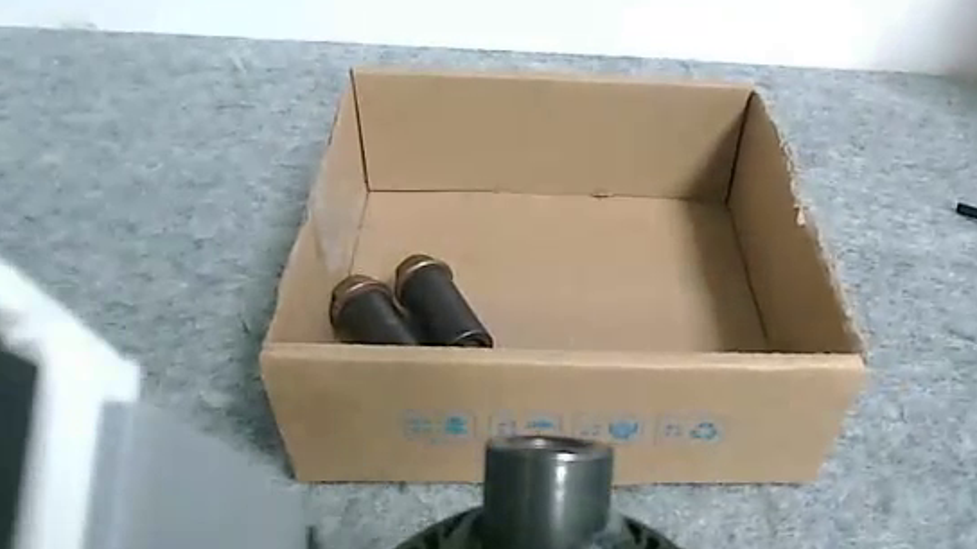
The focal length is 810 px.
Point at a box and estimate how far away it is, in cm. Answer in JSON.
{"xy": [618, 219], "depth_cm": 32.4}
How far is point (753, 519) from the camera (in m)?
0.232
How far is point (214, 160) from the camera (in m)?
0.332
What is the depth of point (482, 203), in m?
0.324
